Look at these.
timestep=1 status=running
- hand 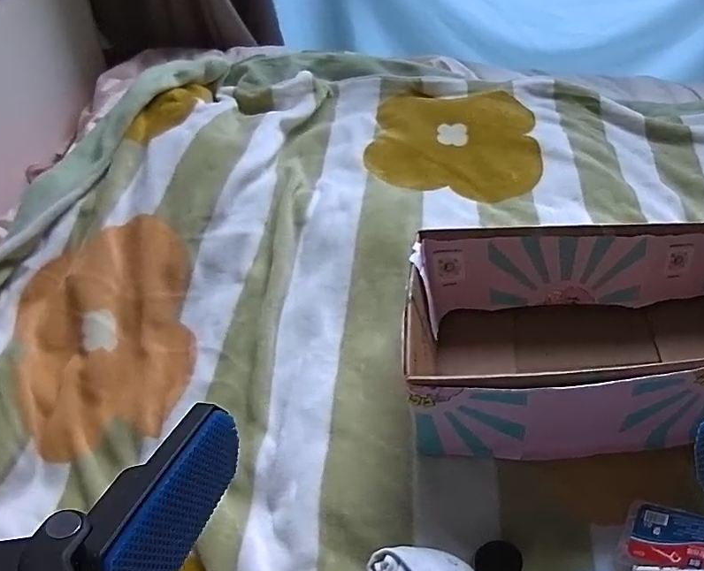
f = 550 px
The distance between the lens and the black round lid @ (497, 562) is 14.1 in.
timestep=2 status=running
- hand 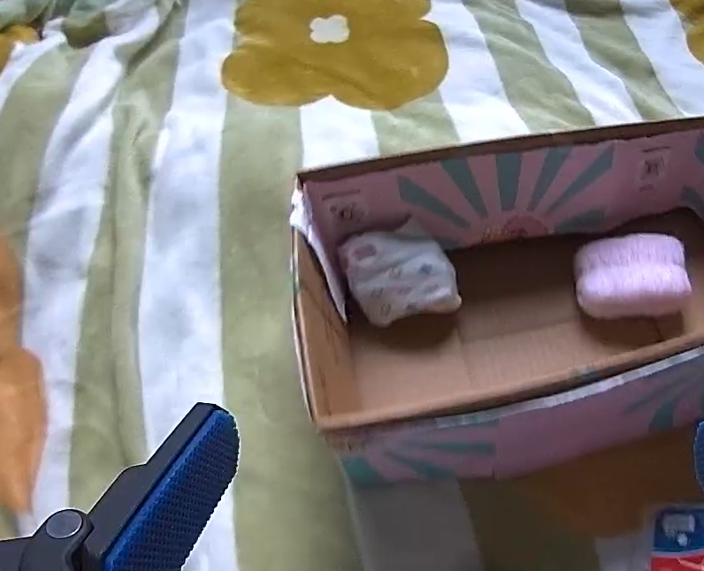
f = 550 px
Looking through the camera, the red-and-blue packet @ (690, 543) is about 10.0 in away.
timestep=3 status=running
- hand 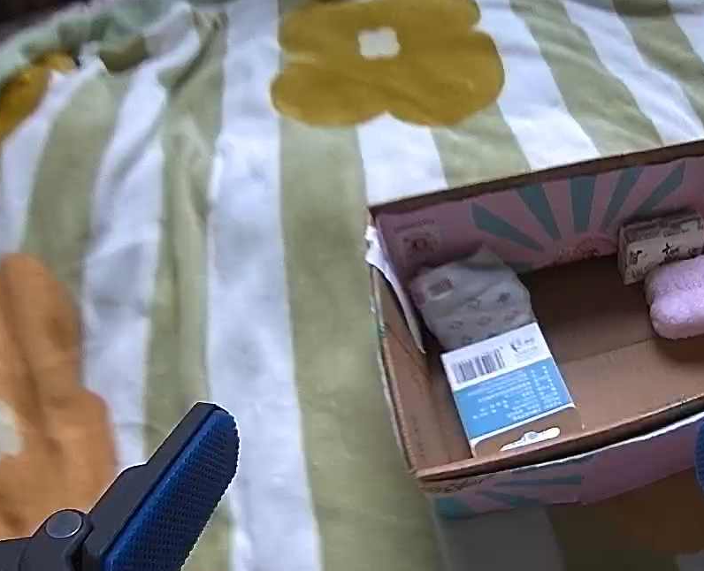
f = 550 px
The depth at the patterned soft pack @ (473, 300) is 13.5 in.
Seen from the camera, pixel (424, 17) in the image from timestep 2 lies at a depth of 23.0 in.
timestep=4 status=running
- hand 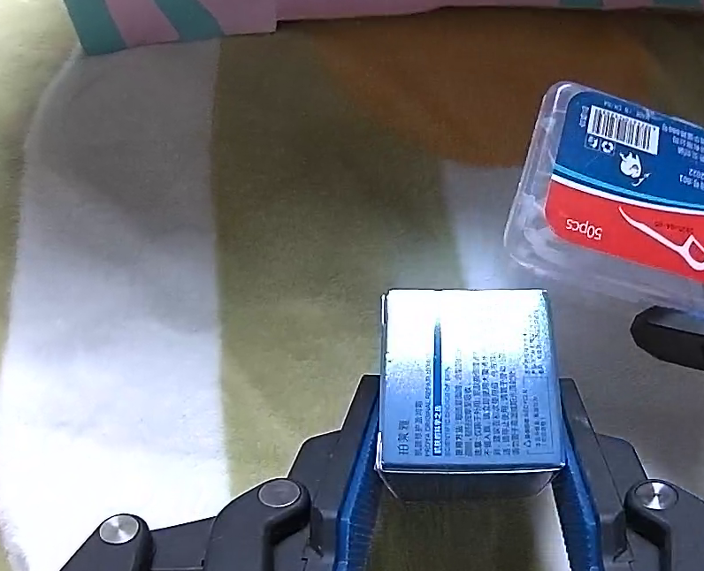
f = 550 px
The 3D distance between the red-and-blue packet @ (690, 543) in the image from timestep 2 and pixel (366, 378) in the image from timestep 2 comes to 9.2 in.
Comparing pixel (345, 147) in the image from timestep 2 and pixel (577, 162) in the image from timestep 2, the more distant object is pixel (345, 147) in the image from timestep 2.
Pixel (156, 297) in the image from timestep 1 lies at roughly 22.7 in from the camera.
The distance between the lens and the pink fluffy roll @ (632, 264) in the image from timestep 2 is 13.1 in.
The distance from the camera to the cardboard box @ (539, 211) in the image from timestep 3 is 13.4 in.
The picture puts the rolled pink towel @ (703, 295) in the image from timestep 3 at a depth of 12.0 in.
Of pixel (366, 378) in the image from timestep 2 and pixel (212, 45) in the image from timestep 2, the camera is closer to pixel (366, 378) in the image from timestep 2.
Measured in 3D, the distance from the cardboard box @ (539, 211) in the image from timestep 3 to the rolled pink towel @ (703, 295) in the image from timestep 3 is 4.9 in.
